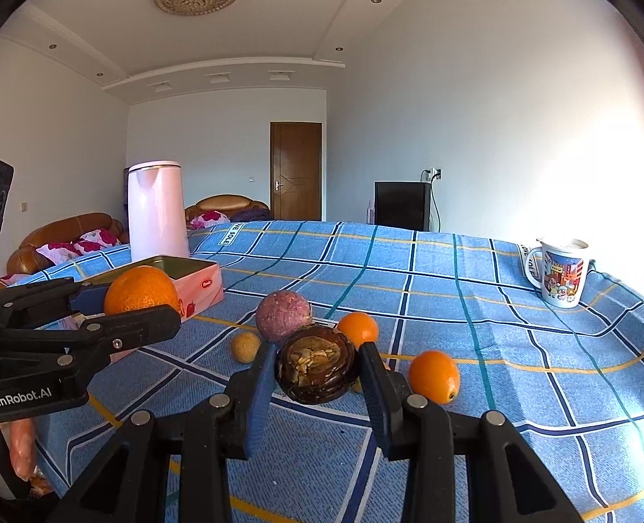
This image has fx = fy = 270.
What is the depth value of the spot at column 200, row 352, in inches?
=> approx. 8.2 in
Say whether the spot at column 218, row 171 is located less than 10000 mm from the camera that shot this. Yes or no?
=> yes
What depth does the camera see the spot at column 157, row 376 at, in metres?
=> approx. 0.170 m
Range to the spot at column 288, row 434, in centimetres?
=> approx. 13.3 cm
